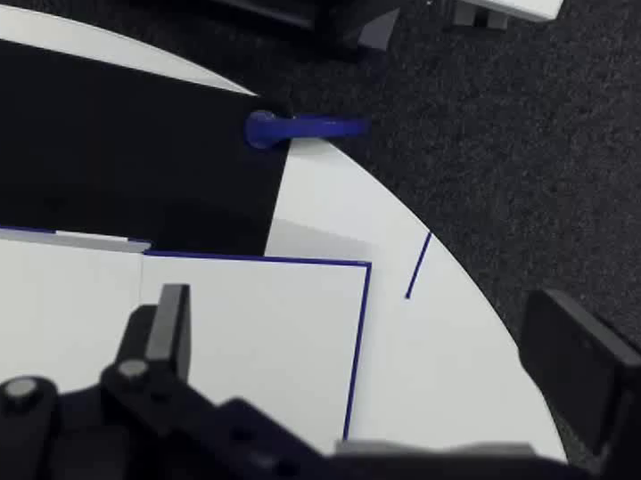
**So how far away from us is the spot at pixel x=72, y=364 in this picture in cm?**
It's roughly 46.9cm from the lens.

**how far away is the spot at pixel x=72, y=364 from the spot at pixel x=267, y=390
[cm]**
~16.0cm

**So how far away from us is the spot at pixel x=267, y=390 in this picture in cm?**
Somewhere near 50.5cm.

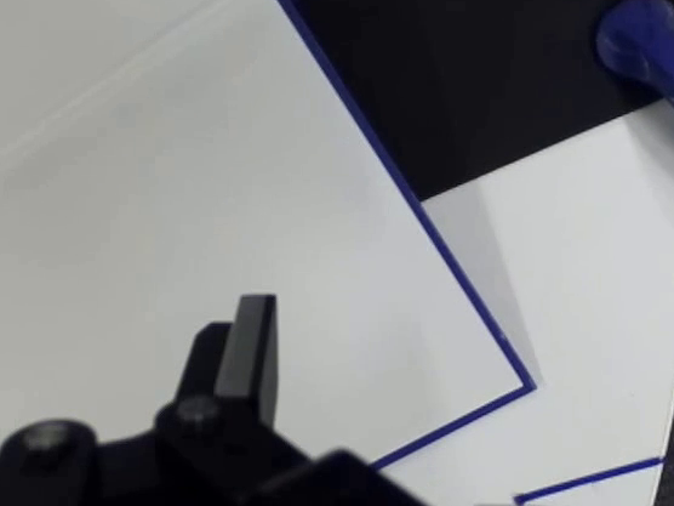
**So how far away from us is the spot at pixel x=369, y=380 in this picture in cm?**
It's roughly 32.0cm from the lens.

**how far away is the spot at pixel x=475, y=456 from the spot at pixel x=146, y=206
[cm]**
~15.9cm

**So how far away from us is the spot at pixel x=146, y=206 in this picture in cm?**
Somewhere near 31.1cm.

